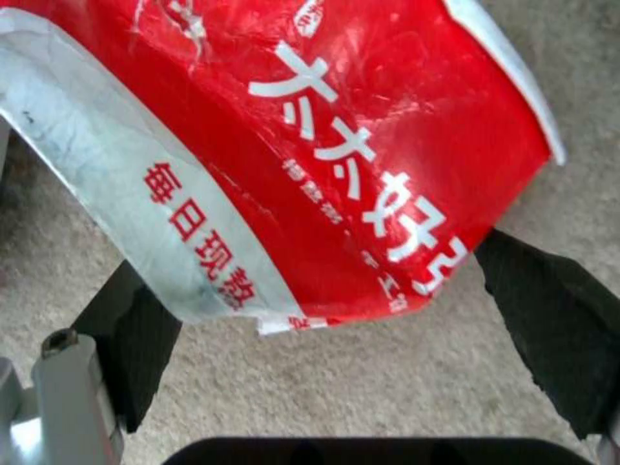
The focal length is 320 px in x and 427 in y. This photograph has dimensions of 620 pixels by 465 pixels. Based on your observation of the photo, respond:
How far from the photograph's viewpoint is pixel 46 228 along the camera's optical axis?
16.4cm

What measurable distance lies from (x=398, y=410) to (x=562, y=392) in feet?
0.265

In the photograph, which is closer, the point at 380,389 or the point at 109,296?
the point at 109,296

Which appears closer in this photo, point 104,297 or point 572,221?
point 104,297

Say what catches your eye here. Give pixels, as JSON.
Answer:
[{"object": "red-and-white crumpled wrapper", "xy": [336, 161]}]

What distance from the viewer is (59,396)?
2.39 inches

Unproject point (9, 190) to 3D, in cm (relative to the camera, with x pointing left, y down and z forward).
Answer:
(15.8, -1.7, 16.2)

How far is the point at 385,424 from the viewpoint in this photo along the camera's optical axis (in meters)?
0.154

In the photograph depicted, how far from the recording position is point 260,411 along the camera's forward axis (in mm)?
167

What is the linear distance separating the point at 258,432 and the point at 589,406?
0.465 feet

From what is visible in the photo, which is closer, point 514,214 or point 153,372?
point 153,372

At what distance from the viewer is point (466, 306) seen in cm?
13.2

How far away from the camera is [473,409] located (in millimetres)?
142

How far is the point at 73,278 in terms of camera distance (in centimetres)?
17.0

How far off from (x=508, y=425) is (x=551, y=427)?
0.65 inches

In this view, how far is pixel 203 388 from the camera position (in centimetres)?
17.1

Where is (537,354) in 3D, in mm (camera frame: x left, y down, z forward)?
(-63, 26, 88)

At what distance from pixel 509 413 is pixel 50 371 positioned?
16.5 cm
